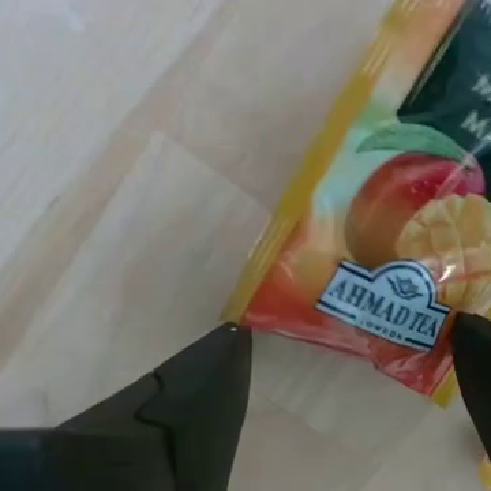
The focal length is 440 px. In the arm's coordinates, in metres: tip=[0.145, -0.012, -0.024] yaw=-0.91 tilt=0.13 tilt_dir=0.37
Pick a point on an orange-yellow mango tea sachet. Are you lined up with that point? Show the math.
Orange-yellow mango tea sachet: at (439, 205)
Going straight down, the gripper lands at: (347, 326)
Gap right in the picture ≈ 0.013 m
Gap up in the picture ≈ 0.033 m
Picture right, in the arm's axes = (cos(yaw), sin(yaw)) = (cos(-0.91), sin(-0.91)) = (0.614, -0.790)
Picture up, in the arm's axes = (-sin(yaw), cos(yaw)) = (0.790, 0.614)
Move = gap right · picture right + gap up · picture up = 0.013 · (0.614, -0.790) + 0.033 · (0.790, 0.614) = (0.034, 0.010) m
Target = tip + move = (0.145, -0.012) + (0.034, 0.010) = (0.179, -0.002) m
Distance to move = √(0.034² + 0.010²) = 0.035 m
Lined up (within 0.02 m)? 0.035 ≥ 0.02, so no
